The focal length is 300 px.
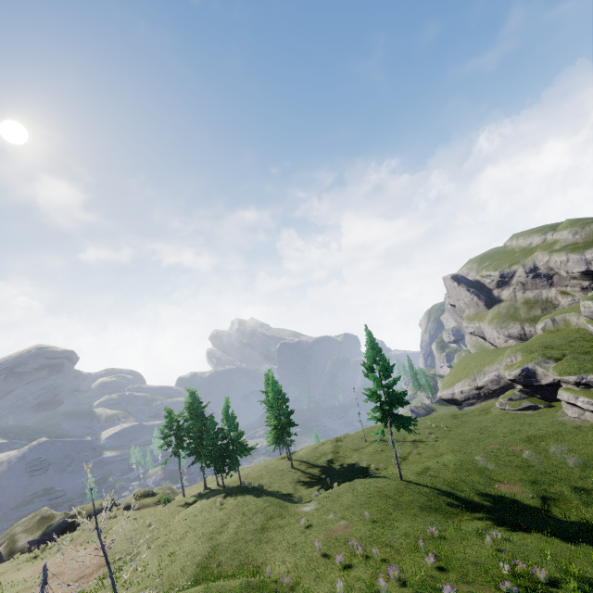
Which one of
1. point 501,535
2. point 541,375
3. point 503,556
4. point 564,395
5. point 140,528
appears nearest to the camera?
point 503,556

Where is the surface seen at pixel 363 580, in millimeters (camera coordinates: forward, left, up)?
(15883, -3598, -15213)

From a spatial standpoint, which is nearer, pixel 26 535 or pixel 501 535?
pixel 501 535

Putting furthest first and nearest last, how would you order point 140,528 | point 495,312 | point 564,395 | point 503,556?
1. point 495,312
2. point 564,395
3. point 140,528
4. point 503,556

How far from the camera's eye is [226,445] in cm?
3762

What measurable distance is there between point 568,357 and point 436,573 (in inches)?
1425

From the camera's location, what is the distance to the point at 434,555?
56.4 feet

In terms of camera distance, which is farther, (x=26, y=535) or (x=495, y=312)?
(x=495, y=312)

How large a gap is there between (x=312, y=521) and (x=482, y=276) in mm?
70278

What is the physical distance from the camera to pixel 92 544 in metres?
33.5

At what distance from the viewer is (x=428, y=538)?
64.9 feet

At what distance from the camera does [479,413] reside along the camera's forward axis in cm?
4541

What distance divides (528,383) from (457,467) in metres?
23.1

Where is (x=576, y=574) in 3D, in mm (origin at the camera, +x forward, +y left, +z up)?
(15305, -14468, -14372)

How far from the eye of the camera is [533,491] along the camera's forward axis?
25641 mm

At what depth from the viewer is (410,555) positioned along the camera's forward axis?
1836 cm

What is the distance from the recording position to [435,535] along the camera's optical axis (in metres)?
20.0

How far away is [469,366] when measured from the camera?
2208 inches

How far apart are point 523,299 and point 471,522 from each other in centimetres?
5676

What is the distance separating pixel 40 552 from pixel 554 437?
65864 millimetres

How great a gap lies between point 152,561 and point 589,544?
30940 millimetres

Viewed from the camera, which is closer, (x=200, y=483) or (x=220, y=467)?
(x=220, y=467)

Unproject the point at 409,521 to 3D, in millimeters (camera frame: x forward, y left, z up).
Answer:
(22219, -8436, -16838)
